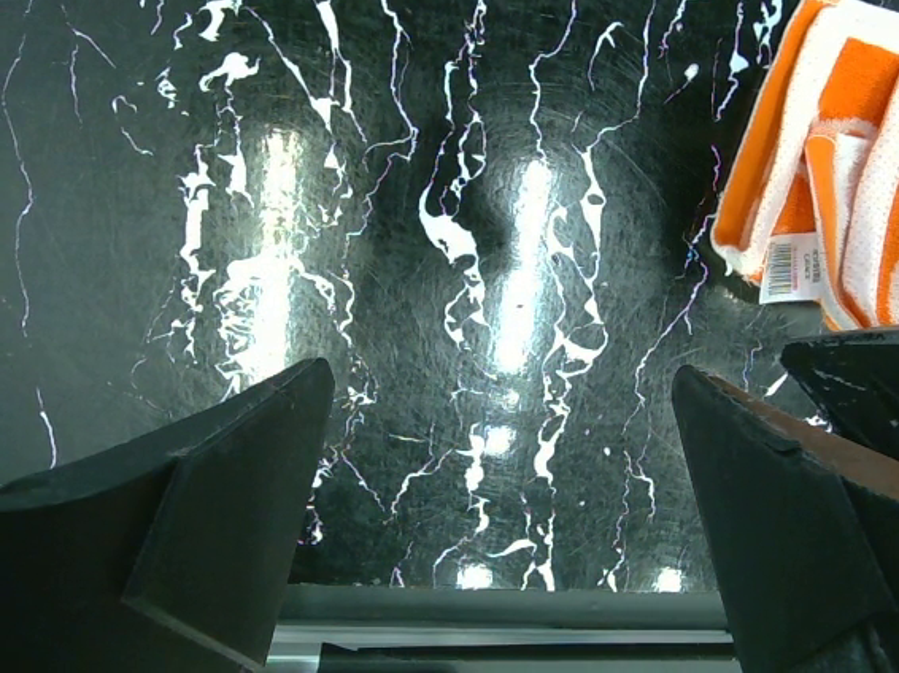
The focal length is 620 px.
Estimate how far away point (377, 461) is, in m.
0.283
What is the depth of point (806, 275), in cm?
27.1
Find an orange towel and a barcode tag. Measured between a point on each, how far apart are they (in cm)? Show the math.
Orange towel: pixel (831, 86), depth ≈ 25.6 cm
Barcode tag: pixel (791, 276), depth ≈ 27.2 cm
Gap in the image plane ≈ 8.0 cm
Depth gap = 27.2 − 25.6 = 1.6 cm
Distance = √(gap in the image plane² + depth gap²) = √(8.0² + 1.6²) = 8.2 cm
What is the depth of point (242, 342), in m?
0.259
